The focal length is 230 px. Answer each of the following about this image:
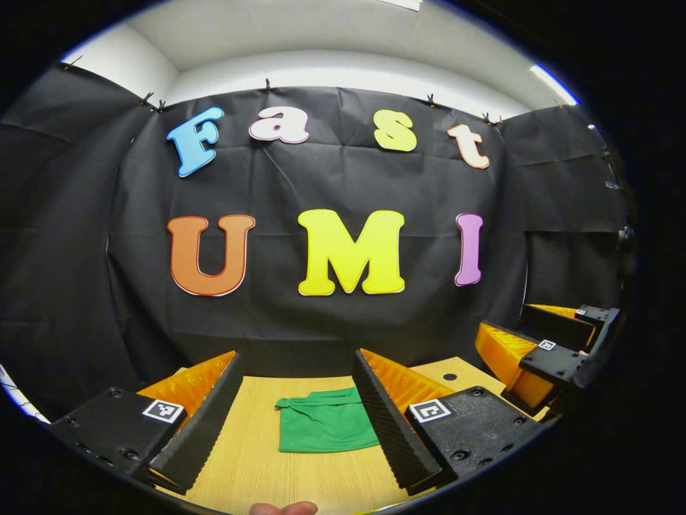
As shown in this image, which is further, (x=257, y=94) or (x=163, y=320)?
(x=257, y=94)

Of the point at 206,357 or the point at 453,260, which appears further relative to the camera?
the point at 453,260

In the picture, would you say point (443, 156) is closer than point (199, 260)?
No

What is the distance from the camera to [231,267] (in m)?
0.629

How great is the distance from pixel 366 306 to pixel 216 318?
0.473 metres

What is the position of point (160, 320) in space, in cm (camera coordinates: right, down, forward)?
(-59.2, 23.8, 55.0)

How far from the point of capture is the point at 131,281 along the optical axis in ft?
1.674

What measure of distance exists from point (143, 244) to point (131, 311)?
0.905 ft

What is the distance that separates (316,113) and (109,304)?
107.6 cm

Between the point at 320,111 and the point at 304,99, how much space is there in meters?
0.102

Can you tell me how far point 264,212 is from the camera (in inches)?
25.89

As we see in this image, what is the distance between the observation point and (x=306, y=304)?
2.158ft

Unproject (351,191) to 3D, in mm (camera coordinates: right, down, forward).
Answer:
(32, -238, 701)

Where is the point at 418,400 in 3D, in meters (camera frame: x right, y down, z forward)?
(0.036, 0.068, 0.077)

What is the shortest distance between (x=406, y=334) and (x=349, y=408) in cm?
34.6

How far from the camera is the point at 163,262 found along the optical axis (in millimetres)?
574

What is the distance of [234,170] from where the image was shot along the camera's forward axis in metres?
0.644

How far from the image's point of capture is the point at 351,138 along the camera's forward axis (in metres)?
0.713

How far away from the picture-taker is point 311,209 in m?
0.676

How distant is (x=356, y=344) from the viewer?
692mm

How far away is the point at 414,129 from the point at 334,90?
37.2cm
